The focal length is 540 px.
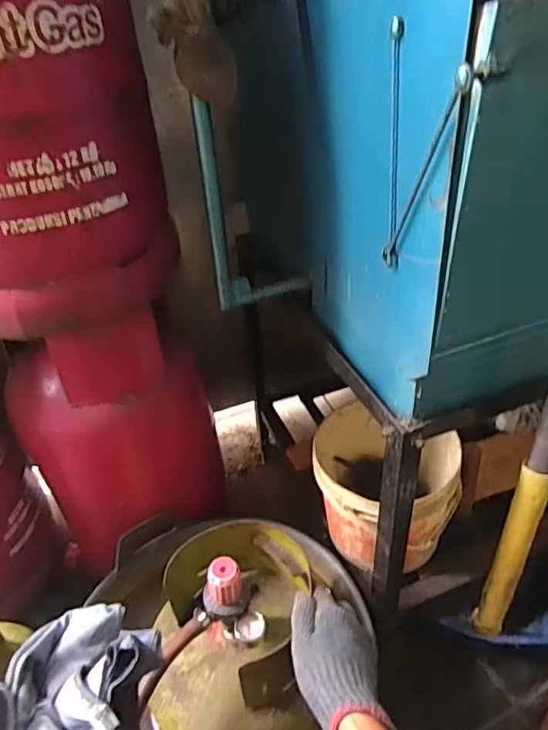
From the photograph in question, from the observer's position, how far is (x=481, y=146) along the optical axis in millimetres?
719

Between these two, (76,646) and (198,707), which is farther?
(198,707)

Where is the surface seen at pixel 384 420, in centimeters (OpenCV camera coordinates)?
(11.7, 5.9, 57.6)

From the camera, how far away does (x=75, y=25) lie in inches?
19.01

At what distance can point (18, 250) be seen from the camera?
0.558m

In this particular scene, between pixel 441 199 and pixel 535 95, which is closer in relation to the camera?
pixel 441 199

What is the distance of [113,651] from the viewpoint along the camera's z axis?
447 mm

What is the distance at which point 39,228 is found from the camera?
54.9 cm

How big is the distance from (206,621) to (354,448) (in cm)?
34.6

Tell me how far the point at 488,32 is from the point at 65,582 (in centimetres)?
104.9

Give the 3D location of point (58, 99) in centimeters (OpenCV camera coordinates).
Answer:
(-19.9, -24.5, 50.0)

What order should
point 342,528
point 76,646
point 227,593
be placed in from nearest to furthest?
point 76,646, point 227,593, point 342,528

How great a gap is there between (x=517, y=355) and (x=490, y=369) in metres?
0.036

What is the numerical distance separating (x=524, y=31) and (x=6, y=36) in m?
0.574

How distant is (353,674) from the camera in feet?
1.683

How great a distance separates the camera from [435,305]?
447 millimetres

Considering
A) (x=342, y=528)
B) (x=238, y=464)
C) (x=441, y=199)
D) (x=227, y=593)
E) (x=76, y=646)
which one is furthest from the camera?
(x=238, y=464)

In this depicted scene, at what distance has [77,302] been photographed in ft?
1.984

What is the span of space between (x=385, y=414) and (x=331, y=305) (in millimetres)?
162

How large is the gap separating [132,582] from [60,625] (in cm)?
33.9

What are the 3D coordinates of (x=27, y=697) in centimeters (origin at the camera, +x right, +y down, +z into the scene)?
(-21.1, 28.4, 46.5)

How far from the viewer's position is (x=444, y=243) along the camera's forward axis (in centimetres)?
41.2

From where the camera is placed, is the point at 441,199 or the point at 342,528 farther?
the point at 342,528
